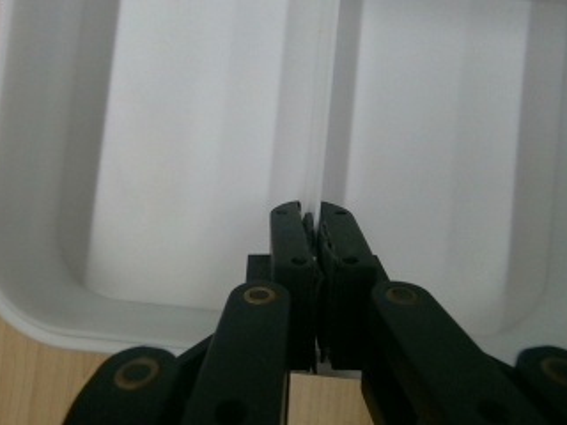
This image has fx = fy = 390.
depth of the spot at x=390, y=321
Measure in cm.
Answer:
6.6 cm
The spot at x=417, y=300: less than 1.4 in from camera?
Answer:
no
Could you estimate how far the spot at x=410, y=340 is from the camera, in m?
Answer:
0.061 m
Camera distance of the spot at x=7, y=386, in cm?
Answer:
32.1 cm
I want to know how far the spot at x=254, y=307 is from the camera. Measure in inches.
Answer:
2.7 in
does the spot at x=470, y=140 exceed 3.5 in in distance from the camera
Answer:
yes
